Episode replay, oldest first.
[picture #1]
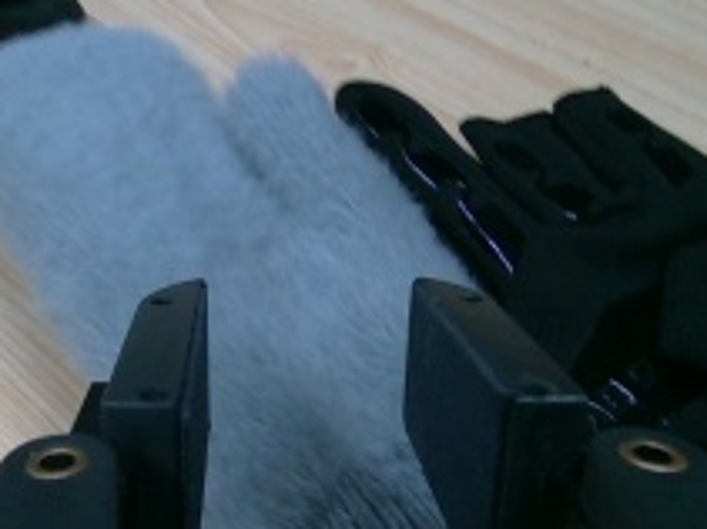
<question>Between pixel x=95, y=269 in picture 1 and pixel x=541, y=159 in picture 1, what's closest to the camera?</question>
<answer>Pixel x=95, y=269 in picture 1</answer>
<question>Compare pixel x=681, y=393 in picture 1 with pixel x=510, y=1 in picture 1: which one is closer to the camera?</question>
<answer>Pixel x=681, y=393 in picture 1</answer>
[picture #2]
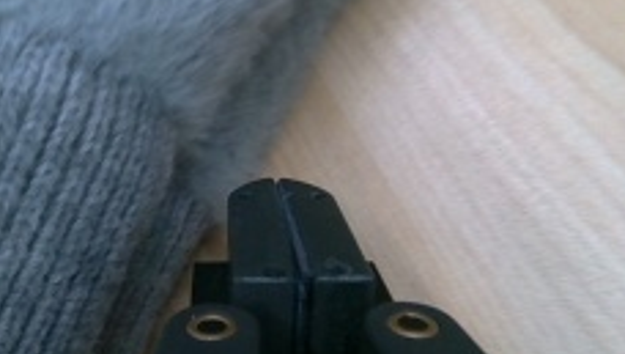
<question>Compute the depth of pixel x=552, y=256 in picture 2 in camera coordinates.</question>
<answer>About 126 millimetres</answer>
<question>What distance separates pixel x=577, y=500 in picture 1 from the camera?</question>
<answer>About 74 millimetres</answer>
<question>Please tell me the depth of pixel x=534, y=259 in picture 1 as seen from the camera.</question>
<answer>About 184 millimetres</answer>
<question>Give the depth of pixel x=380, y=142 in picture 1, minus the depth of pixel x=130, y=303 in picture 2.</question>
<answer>90 millimetres</answer>
